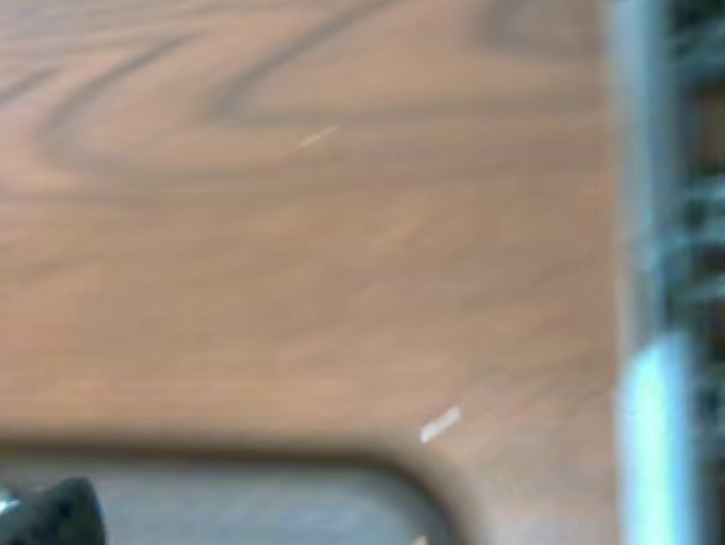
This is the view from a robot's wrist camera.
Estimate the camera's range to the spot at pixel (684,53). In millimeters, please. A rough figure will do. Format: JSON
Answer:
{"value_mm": 270}
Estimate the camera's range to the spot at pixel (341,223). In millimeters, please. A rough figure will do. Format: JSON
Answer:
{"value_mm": 332}
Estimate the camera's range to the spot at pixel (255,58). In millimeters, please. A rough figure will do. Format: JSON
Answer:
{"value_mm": 366}
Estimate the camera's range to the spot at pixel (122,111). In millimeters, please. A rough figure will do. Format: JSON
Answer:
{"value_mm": 393}
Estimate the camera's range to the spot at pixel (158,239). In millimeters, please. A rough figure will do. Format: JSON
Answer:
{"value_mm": 369}
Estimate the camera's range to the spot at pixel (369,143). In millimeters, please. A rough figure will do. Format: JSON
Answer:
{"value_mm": 334}
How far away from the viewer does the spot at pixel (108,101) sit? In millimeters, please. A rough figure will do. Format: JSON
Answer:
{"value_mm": 398}
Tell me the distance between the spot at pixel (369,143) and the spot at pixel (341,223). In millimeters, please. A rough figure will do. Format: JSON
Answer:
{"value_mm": 38}
